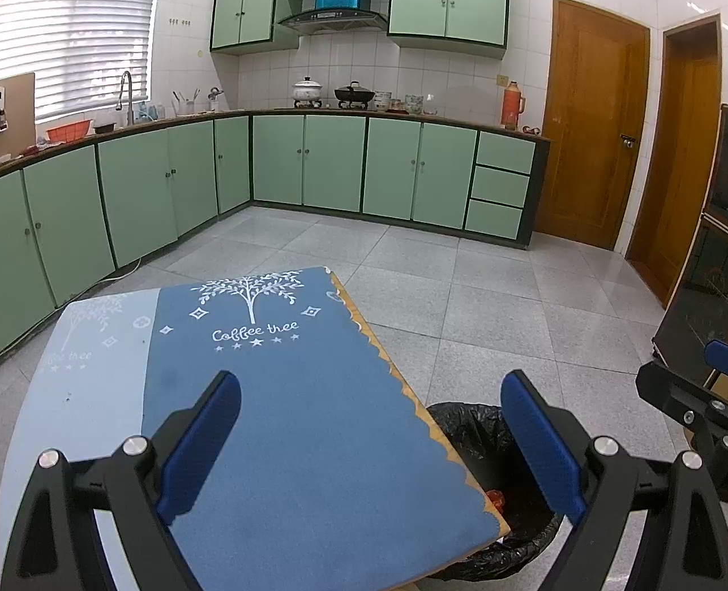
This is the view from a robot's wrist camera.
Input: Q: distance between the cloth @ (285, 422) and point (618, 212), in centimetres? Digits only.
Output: 305.8
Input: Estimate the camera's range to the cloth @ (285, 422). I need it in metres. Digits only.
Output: 0.366
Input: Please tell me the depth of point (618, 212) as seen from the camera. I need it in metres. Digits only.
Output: 2.289
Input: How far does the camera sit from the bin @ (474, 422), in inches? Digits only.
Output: 25.0
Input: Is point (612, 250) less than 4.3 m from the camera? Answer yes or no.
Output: Yes
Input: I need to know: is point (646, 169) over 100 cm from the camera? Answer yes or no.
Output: Yes
